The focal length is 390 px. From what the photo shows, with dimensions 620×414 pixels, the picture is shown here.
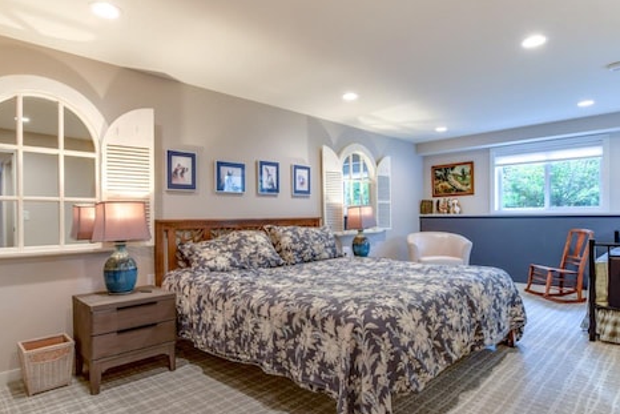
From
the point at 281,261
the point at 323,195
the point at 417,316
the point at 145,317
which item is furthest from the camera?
the point at 323,195

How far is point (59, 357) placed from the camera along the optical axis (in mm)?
2418

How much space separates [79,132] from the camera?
9.38 feet

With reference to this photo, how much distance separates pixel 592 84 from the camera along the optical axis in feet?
12.7

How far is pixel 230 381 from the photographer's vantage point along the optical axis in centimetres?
262

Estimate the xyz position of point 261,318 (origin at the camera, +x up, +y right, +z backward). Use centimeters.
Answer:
(-67, -30, -227)

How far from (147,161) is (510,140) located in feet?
16.4

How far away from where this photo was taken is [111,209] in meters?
2.61

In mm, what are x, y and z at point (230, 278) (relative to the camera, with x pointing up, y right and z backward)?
(-528, -585, -2777)

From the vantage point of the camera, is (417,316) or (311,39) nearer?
(417,316)

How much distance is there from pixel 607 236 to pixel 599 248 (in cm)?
26

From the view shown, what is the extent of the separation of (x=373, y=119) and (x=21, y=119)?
12.2 feet

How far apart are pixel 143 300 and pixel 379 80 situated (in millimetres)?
2741

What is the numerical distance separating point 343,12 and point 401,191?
13.9 feet

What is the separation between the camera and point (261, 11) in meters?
2.35

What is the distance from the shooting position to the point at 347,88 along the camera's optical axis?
3.80 meters

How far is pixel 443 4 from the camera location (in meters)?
2.37

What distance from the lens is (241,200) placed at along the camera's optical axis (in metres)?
3.98

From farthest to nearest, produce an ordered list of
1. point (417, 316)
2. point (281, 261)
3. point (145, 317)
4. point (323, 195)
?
point (323, 195) → point (281, 261) → point (145, 317) → point (417, 316)

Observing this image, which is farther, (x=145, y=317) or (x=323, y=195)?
(x=323, y=195)

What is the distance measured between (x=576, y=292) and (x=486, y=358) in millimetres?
2715

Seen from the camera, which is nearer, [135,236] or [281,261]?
[135,236]

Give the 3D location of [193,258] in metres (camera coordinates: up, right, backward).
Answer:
(-0.43, -0.98, -3.15)
